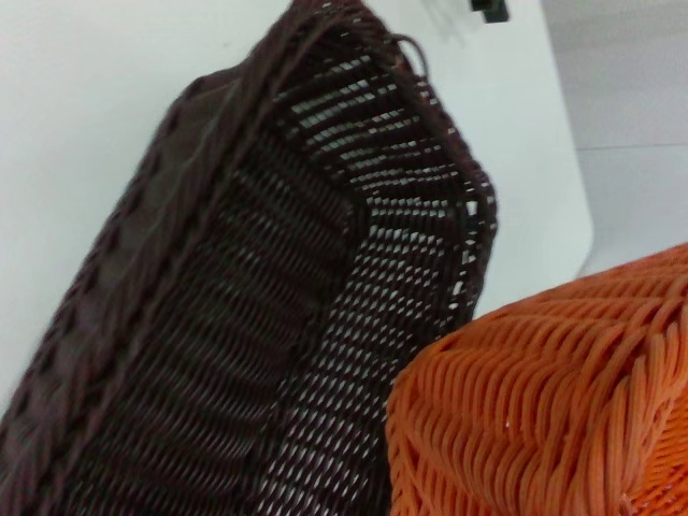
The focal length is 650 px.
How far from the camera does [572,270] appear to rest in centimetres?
71.3

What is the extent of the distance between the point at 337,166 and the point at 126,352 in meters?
0.210

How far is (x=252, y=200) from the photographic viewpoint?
14.07 inches

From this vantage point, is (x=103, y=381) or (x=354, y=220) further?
(x=354, y=220)

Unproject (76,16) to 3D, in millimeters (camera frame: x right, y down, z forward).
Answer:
(-124, -110, 296)

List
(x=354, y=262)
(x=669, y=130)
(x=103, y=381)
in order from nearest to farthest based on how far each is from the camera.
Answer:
(x=103, y=381) < (x=354, y=262) < (x=669, y=130)

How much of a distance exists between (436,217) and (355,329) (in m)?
0.085

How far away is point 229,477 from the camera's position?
36.3 cm

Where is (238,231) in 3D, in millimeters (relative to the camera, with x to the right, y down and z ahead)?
(-61, -15, 353)

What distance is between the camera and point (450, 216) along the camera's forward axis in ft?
1.293

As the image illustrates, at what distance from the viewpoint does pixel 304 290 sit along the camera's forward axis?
0.394 m

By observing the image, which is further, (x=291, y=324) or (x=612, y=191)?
(x=612, y=191)

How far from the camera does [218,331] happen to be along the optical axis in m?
0.350

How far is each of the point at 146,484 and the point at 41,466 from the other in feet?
0.437

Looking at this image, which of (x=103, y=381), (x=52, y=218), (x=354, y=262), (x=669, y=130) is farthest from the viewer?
(x=669, y=130)

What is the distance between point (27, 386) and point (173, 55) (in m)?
0.172

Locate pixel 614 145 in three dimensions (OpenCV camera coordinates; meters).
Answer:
(0.289, -0.125, 0.722)

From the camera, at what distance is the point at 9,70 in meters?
0.277

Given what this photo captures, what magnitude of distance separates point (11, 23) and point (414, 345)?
25.8 cm

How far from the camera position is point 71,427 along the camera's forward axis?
0.207 meters

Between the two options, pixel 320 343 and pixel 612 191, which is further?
pixel 612 191

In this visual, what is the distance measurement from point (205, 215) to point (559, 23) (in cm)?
57.3

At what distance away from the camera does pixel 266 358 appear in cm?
37.6
